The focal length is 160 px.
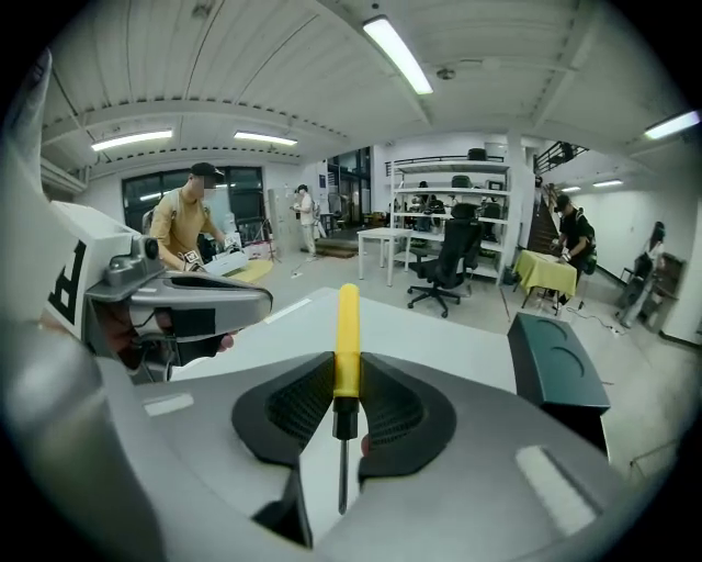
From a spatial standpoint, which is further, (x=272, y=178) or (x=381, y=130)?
(x=272, y=178)

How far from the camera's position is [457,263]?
4.733ft

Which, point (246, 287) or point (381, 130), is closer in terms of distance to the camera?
point (246, 287)

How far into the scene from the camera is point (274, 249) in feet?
13.842

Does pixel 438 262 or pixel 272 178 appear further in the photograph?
pixel 272 178

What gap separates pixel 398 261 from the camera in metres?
3.371

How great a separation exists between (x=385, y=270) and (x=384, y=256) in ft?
1.557

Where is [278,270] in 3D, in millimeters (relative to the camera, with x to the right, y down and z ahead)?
(-1481, -63, 3248)

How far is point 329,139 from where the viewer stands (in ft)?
9.805

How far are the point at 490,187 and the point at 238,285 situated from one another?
3155 millimetres

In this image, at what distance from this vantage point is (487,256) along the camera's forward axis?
8.451 ft

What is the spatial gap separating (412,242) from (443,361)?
3.486m

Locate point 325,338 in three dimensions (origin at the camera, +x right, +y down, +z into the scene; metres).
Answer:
(-0.059, 0.154, 0.374)

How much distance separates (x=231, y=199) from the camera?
11.560 ft

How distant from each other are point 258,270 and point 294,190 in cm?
388.0

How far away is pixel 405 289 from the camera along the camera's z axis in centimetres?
228.3

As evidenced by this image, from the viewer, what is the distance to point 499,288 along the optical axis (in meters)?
2.050
